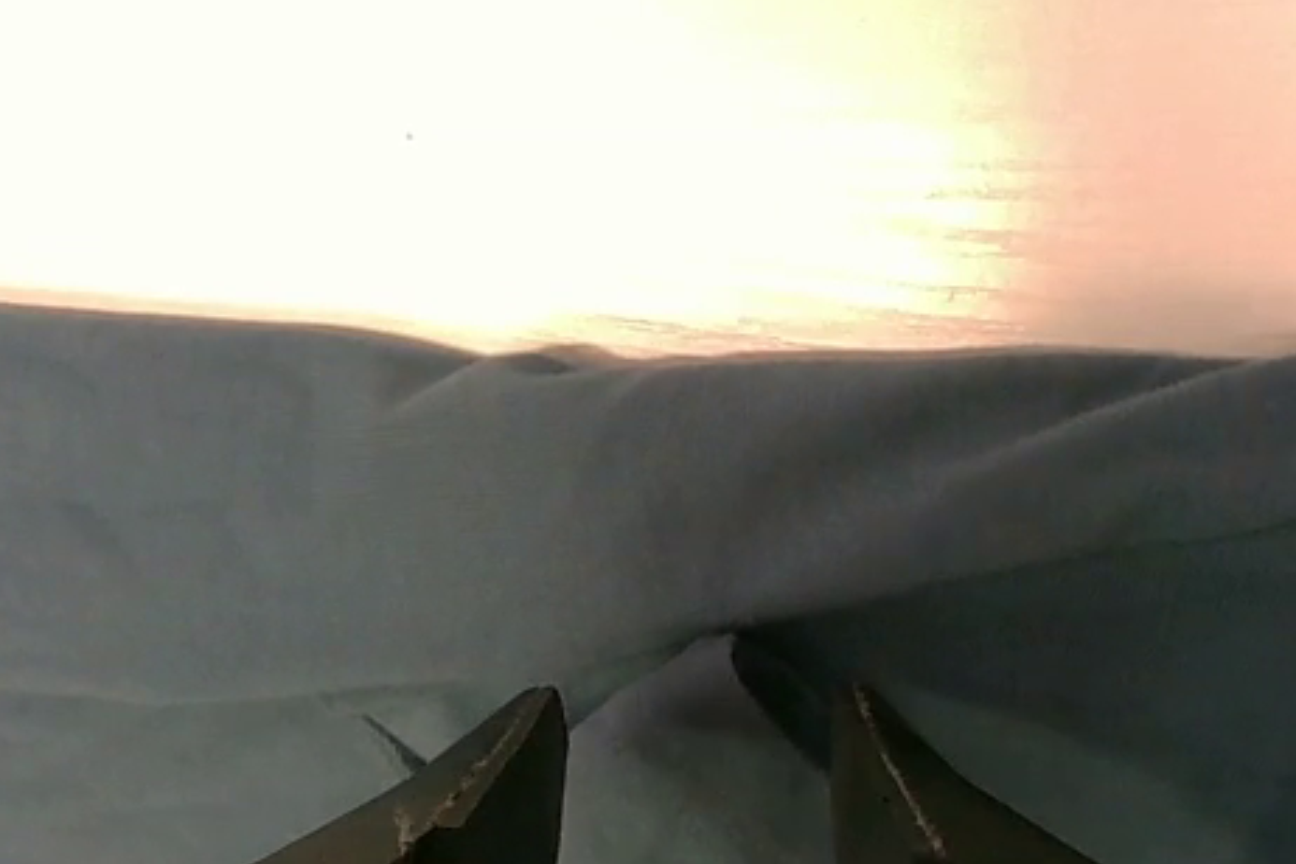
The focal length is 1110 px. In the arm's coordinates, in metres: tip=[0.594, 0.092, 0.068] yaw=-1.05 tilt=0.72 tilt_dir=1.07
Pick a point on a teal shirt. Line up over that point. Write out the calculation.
Teal shirt: at (169, 528)
Where the gripper would land: (726, 682)
Offset right in the picture ≈ -0.115 m
Offset up in the picture ≈ 0.012 m
Picture right, in the arm's axes = (cos(yaw), sin(yaw)) = (cos(-1.05), sin(-1.05)) = (0.498, -0.867)
Picture up, in the arm's axes = (-sin(yaw), cos(yaw)) = (0.867, 0.498)
Move = offset right × picture right + offset up × picture up = -0.115 × (0.498, -0.867) + 0.012 × (0.867, 0.498) = (-0.047, 0.106) m
Target = tip + move = (0.594, 0.092) + (-0.047, 0.106) = (0.547, 0.198) m
Distance to move = √((-0.047)² + 0.106²) = 0.116 m
Already lined up (within 0.02 m)? 0.116 ≥ 0.02, so no
